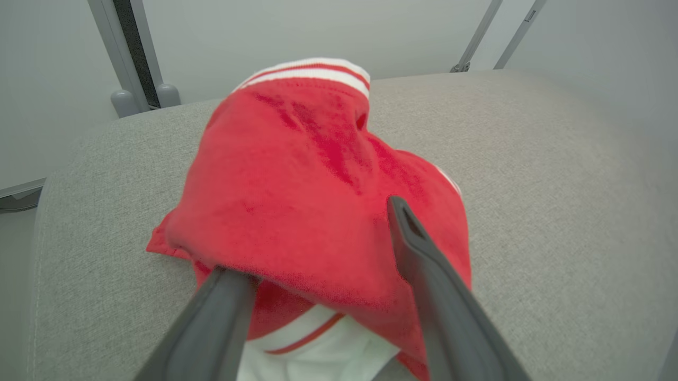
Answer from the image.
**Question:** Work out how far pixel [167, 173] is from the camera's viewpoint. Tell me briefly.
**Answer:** 23.3 centimeters or so.

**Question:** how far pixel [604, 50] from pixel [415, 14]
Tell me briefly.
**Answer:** Best guess: 55.6 centimeters.

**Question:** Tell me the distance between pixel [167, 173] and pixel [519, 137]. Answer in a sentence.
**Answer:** It's about 46.1 centimeters.

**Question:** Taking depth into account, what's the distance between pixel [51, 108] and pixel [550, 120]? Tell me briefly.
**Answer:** About 89.9 centimeters apart.

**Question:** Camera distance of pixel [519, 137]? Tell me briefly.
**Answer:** Somewhere near 38.3 centimeters.

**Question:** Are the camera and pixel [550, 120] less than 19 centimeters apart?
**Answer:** No.

